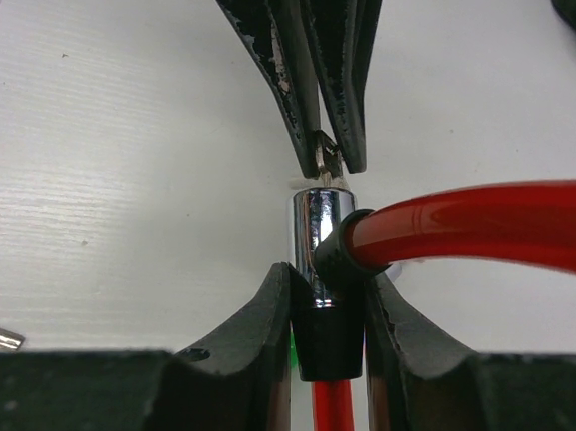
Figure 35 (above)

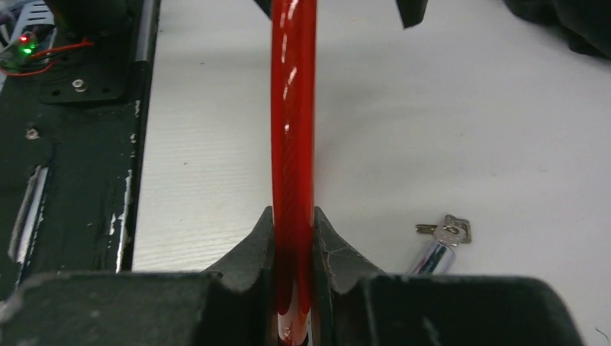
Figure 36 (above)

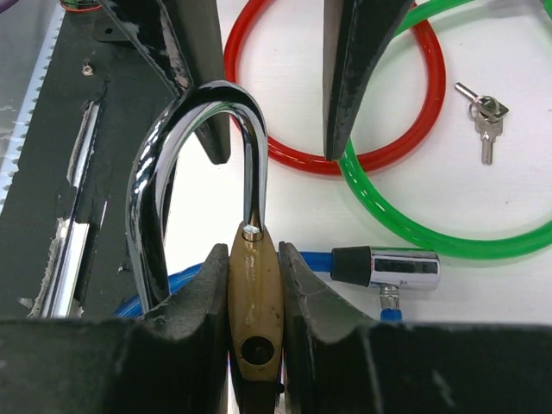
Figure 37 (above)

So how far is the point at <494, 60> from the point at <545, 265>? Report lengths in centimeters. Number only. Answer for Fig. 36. 20.5
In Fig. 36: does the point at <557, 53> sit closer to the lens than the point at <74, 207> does no
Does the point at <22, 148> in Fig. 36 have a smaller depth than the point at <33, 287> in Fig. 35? no
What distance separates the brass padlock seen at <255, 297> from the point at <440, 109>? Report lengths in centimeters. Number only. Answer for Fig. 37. 22.5
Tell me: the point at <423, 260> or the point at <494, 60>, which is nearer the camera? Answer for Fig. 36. point at <423, 260>
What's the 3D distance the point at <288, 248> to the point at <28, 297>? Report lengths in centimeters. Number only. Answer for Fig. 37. 19.8
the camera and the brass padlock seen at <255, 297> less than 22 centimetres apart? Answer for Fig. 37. yes
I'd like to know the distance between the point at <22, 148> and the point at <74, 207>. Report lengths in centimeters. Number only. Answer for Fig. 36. 7.0
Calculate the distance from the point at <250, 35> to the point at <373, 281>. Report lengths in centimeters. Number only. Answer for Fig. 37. 22.2
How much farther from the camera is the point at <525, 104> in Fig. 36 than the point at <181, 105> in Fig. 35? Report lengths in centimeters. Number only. 6.7
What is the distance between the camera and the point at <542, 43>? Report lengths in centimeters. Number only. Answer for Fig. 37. 29.6
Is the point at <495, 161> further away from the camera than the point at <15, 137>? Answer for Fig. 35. yes
